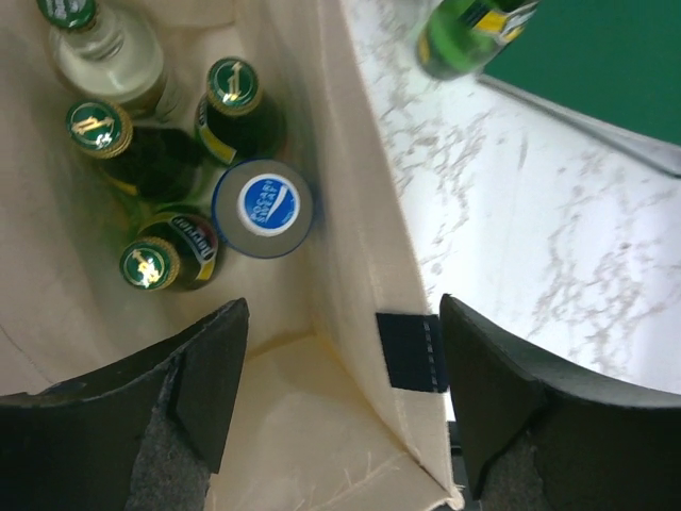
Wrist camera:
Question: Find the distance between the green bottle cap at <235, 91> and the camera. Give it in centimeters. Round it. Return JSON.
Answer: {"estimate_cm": 21}

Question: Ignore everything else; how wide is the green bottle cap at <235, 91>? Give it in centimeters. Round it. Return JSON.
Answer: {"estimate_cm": 3}

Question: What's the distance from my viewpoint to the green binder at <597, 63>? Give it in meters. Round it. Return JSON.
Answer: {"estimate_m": 0.43}

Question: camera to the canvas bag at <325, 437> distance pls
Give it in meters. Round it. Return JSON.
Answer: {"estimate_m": 0.24}

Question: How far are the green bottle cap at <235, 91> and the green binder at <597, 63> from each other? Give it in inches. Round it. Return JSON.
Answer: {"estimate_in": 16}

